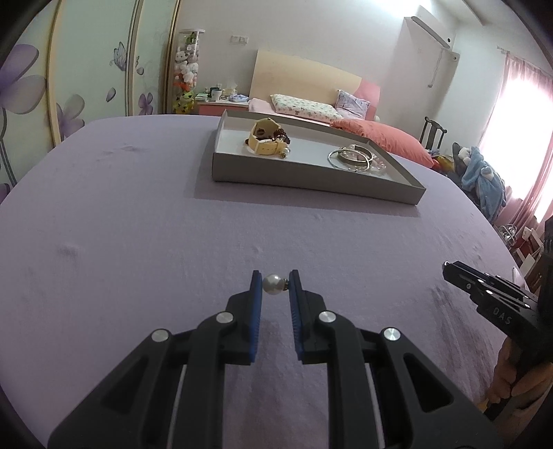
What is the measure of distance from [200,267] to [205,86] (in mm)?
2270

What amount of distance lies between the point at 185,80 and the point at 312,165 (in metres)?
2.014

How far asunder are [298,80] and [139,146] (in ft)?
6.960

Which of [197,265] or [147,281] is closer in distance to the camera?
[147,281]

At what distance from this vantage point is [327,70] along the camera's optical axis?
5.759 feet

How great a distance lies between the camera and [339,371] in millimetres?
50

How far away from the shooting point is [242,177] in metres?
0.228

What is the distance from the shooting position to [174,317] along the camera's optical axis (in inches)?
4.46

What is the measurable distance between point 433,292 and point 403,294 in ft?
0.167

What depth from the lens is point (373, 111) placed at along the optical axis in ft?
6.818

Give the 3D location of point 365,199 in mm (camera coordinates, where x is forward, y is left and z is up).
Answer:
(271, -122, 35)

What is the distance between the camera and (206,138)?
31.1cm

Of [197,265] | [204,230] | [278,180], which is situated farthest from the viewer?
[278,180]

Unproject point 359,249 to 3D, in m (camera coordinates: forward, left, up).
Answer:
(0.196, -0.082, -0.023)

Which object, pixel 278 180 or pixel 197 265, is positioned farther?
pixel 278 180

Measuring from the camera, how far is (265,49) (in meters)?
1.578

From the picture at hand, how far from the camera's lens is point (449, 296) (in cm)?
17.0

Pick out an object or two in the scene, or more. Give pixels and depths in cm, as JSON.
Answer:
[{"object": "pearl earring", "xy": [273, 283], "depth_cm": 12.0}, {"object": "cream watch strap", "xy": [266, 143], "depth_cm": 28.1}, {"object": "grey tray", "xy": [311, 181], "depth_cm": 24.4}]
